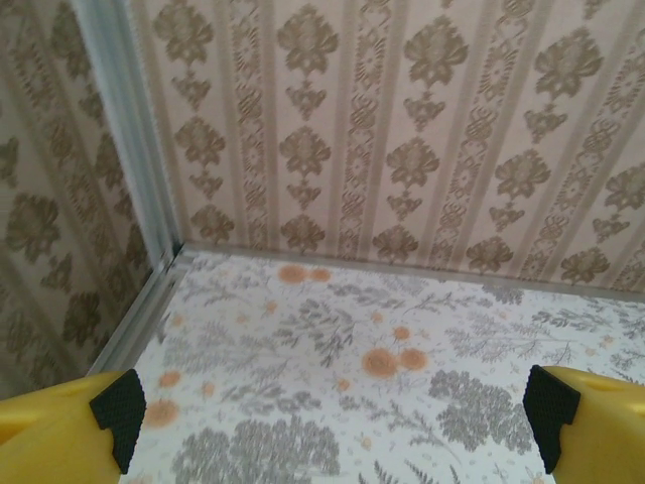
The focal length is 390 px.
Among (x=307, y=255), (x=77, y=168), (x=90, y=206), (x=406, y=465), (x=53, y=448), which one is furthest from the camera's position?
(x=307, y=255)

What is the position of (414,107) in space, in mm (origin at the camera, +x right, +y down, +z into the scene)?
(106, -161, 467)

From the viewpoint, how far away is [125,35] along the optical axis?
44.2 centimetres

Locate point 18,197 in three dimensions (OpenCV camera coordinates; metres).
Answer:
(-0.283, -0.042, 0.358)

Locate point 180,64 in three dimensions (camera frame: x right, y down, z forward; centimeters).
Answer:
(-17.4, -21.4, 46.8)

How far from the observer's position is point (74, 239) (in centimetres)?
43.8

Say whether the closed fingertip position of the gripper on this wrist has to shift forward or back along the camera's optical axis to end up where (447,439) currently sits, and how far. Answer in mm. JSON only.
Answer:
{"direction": "forward", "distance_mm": 301}

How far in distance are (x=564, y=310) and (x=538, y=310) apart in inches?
1.51

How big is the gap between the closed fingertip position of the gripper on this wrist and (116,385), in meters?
0.048

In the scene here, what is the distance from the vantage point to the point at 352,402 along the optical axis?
1.378 ft

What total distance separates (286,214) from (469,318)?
11.57 inches

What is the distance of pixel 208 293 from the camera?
530mm

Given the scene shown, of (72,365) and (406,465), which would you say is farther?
(72,365)

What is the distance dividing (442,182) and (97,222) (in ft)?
1.446

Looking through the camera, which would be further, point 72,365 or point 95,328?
point 95,328

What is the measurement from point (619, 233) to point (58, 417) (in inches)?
25.90

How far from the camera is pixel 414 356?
1.542ft

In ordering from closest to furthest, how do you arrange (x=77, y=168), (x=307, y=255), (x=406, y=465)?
(x=406, y=465), (x=77, y=168), (x=307, y=255)

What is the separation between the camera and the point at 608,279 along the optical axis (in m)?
0.592

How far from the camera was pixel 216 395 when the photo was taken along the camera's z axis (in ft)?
1.371

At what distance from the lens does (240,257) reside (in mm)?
589

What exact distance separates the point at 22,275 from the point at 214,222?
273mm

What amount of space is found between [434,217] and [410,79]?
196mm

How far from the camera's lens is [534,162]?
1.614ft

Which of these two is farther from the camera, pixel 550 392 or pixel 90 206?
pixel 90 206

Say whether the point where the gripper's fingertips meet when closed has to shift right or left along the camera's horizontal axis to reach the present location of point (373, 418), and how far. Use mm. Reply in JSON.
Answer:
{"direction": "right", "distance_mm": 48}

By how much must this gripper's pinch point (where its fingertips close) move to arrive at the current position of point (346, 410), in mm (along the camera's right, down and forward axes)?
(20, 143, 319)
